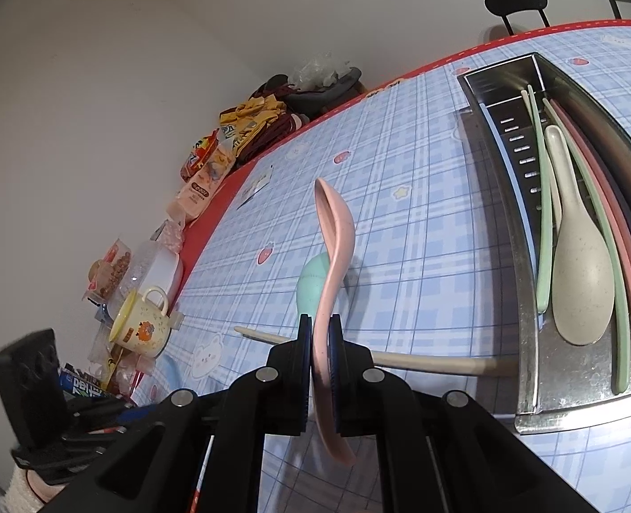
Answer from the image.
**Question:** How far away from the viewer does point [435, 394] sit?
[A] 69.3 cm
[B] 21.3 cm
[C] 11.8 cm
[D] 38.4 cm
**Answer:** [C]

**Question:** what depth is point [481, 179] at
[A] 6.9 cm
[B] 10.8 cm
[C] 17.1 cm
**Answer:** [C]

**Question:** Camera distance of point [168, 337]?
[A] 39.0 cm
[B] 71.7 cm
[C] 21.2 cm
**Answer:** [A]

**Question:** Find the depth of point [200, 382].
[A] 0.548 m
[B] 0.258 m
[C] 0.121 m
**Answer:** [B]

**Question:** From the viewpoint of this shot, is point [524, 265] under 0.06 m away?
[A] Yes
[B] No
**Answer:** [B]

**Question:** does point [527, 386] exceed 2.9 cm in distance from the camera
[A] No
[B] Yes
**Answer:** [B]

